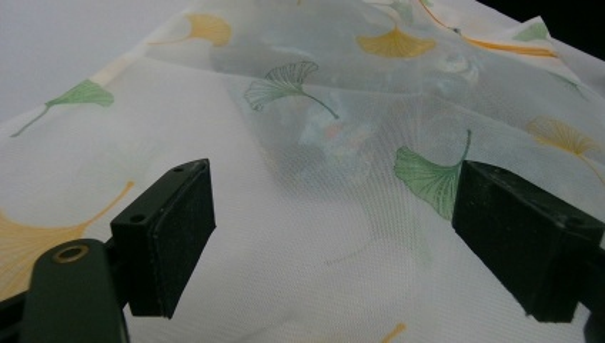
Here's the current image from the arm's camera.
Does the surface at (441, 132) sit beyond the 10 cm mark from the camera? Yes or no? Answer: yes
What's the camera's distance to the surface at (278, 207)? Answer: Around 15.2 cm.
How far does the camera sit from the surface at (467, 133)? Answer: It's about 18.0 cm away.
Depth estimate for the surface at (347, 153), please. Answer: 16.9 cm or so.
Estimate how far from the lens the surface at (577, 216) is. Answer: About 6.6 cm.
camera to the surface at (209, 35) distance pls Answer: It's roughly 23.4 cm from the lens.
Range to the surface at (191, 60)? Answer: It's roughly 21.3 cm from the lens.
